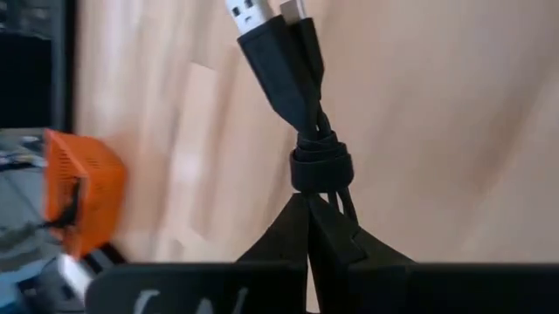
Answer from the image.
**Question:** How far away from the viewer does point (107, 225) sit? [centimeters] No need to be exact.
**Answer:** Somewhere near 41 cm.

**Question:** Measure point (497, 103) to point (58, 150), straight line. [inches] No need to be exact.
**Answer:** Roughly 20 in in a straight line.

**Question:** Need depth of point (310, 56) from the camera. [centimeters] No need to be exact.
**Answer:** Looks like 9 cm.

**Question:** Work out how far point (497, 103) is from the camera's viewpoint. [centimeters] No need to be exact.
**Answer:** I'd estimate 16 cm.

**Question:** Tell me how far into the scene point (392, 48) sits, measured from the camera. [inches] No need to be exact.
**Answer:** Close to 7 in.

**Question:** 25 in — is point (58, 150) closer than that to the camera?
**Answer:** Yep.

